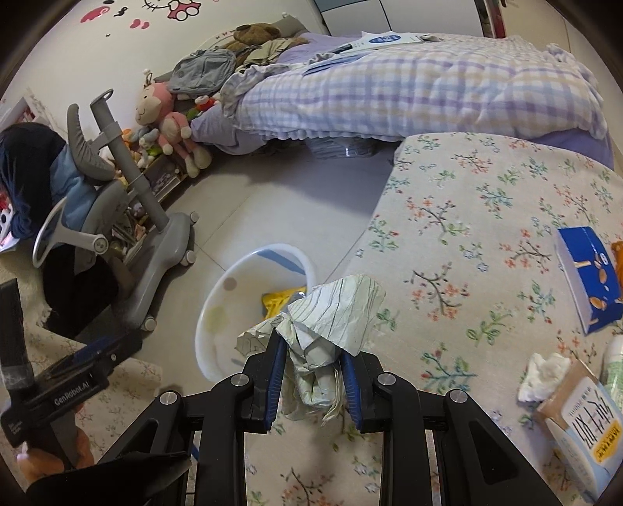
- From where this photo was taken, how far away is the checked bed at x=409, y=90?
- The checked bed at x=409, y=90 sits 34.2 centimetres from the camera.
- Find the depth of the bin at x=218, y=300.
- The bin at x=218, y=300 lies at roughly 32.3 centimetres from the camera.
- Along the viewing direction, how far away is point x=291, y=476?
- Point x=291, y=476 appears at a camera distance of 14.1 centimetres.
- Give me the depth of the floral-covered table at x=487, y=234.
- The camera's distance to the floral-covered table at x=487, y=234 comes out to 18.8 centimetres.
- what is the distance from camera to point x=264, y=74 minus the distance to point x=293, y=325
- The additional distance from the camera to point x=264, y=74, beyond point x=293, y=325, is 52.0 centimetres.
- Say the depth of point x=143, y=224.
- Point x=143, y=224 is at a depth of 126.7 centimetres.
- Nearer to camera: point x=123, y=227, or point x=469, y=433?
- Looking at point x=123, y=227 and point x=469, y=433, what sits nearer the lens is point x=469, y=433.
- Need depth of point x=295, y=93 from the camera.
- The depth at point x=295, y=93 is 53.5 centimetres.
